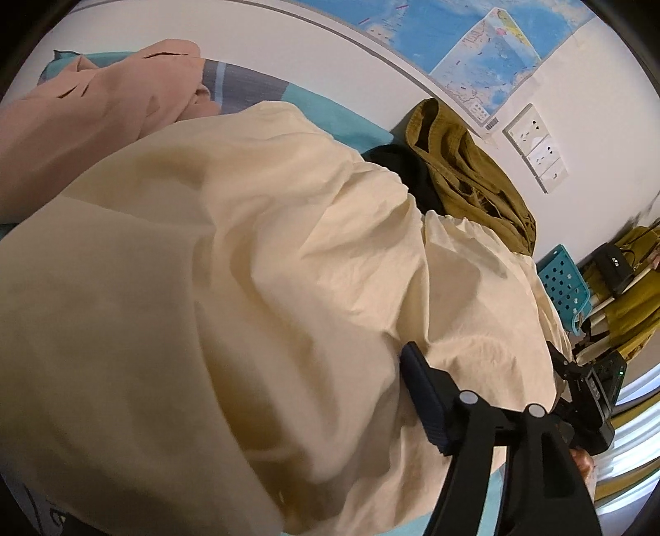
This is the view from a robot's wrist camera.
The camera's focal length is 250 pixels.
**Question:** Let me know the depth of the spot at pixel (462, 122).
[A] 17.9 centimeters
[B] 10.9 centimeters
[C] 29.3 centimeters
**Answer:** C

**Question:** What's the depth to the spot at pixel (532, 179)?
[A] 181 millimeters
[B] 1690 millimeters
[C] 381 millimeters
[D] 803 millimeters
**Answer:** C

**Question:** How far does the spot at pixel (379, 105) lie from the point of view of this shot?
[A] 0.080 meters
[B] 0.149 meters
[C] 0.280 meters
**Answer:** C

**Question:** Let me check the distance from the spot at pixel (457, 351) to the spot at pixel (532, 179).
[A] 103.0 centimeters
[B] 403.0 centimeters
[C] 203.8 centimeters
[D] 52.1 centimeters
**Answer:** D

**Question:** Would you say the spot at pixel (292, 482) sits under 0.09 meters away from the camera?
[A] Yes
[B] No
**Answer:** A

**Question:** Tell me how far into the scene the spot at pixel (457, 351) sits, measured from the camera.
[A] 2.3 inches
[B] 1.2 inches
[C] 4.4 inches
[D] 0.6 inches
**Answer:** C

